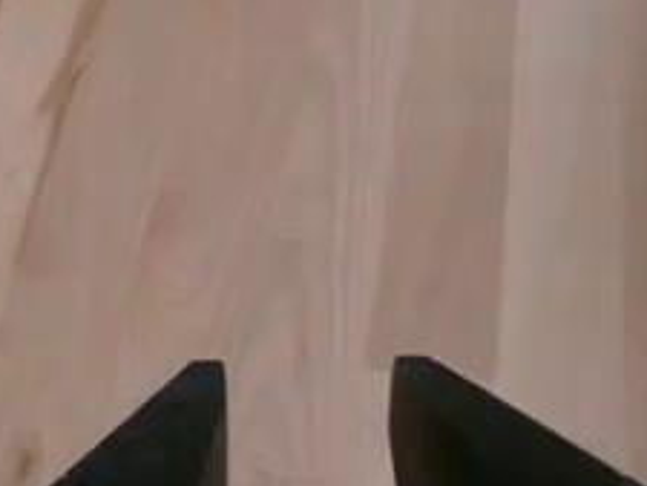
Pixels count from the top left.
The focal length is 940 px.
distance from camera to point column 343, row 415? Approx. 341 millimetres.
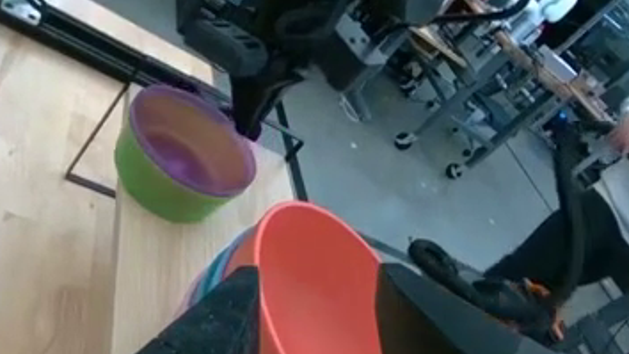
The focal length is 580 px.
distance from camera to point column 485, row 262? Approx. 3654 millimetres.
